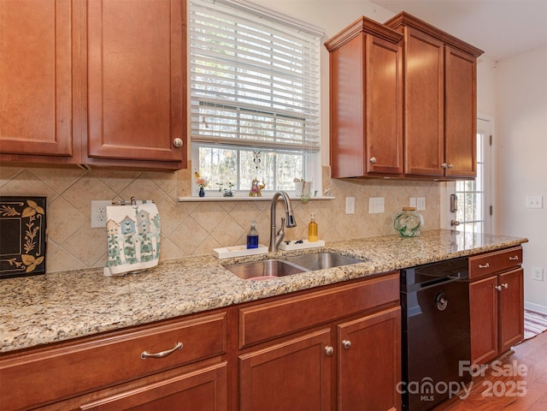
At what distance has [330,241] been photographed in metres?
2.09

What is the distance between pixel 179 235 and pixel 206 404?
2.73 ft

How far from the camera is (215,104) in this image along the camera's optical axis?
5.72ft

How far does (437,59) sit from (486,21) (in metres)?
1.04

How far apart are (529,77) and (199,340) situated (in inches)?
165

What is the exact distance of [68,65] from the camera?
1063 mm

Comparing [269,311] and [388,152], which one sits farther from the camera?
[388,152]

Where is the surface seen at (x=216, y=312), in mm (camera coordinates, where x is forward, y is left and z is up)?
(1021, 198, -373)

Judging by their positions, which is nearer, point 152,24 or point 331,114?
point 152,24

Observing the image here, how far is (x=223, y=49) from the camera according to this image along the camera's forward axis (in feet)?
5.75

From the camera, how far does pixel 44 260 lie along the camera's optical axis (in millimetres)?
1293

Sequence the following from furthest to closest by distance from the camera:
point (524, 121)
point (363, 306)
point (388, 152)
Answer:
1. point (524, 121)
2. point (388, 152)
3. point (363, 306)

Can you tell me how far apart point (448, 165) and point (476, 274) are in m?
0.83

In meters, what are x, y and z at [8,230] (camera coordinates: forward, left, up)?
(1.22, 1.10, -0.11)

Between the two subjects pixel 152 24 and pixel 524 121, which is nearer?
pixel 152 24

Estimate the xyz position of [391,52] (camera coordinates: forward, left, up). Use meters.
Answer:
(1.97, -0.80, 1.03)

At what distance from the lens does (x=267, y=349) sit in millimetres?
1118

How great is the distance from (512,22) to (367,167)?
2.24 metres

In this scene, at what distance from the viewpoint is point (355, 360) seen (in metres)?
1.36

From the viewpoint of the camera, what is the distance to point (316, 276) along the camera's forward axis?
1247 mm

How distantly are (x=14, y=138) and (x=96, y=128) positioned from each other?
24 cm

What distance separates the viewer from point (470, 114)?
236 centimetres

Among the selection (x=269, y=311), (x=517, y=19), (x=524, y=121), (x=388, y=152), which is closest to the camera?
(x=269, y=311)
